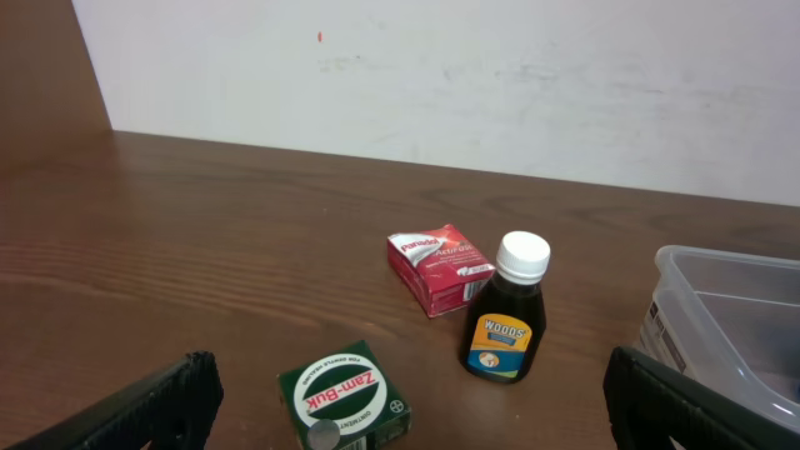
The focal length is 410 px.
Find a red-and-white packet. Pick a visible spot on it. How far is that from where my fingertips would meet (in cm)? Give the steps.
Where the fingertips would meet: pixel (399, 369), depth ≈ 9.5 cm
Red-and-white packet: pixel (440, 264), depth ≈ 34.8 cm
Ahead = object depth − fingertip depth = 34.8 − 9.5 = 25.3 cm
Right of the fingertips ≈ 3.3 cm
Down from the fingertips ≈ -0.1 cm
Distance = √(ahead² + right² + down²) = √(25.3² + 3.3² + (-0.1)²) = 25.5 cm
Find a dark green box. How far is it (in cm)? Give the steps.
Pixel: (340, 395)
Opposite edges: (295, 425), (391, 385)
Size in the image = √((391 − 295)² + (425 − 385)²) = 104 px
Real size ≈ 6.0 cm
Depth = focal length × real size ÷ size in the image = 410 × 6.0 ÷ 104 = 23.7 cm
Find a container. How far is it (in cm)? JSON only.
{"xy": [751, 298], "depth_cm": 28.4}
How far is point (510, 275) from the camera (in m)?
0.244
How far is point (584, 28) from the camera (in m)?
0.492
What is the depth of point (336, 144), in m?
0.616
